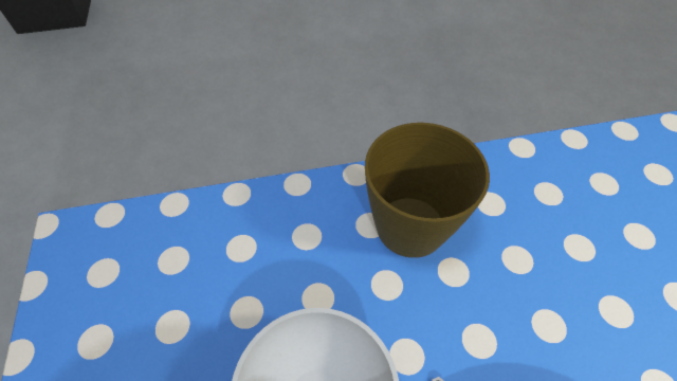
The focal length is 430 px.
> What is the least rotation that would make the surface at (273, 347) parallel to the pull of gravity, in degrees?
33
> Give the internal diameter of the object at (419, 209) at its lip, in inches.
3
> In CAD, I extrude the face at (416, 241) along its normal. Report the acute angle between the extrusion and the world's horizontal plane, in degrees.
10
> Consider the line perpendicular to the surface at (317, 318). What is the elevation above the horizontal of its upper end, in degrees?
15
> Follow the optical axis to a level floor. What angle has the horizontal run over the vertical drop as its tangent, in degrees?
34
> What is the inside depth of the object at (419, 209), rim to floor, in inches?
3
